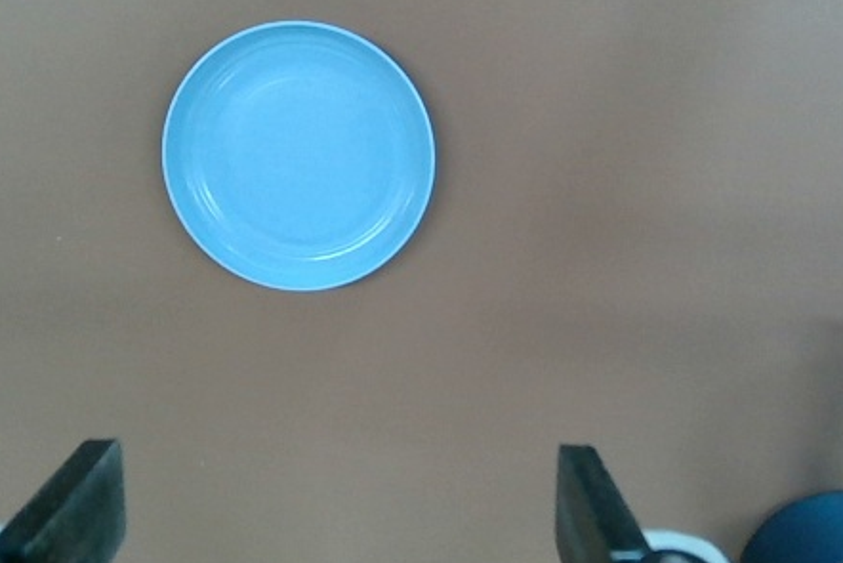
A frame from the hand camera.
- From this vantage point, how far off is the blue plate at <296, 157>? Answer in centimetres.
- 55.8cm
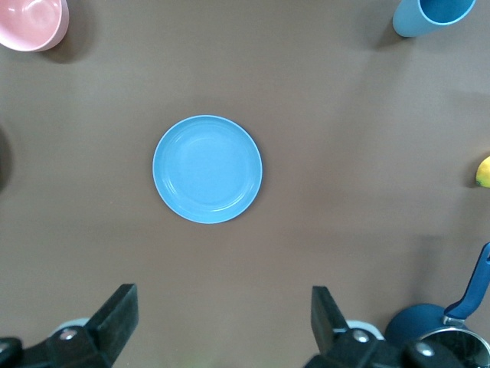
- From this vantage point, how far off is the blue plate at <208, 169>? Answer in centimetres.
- 55.6cm
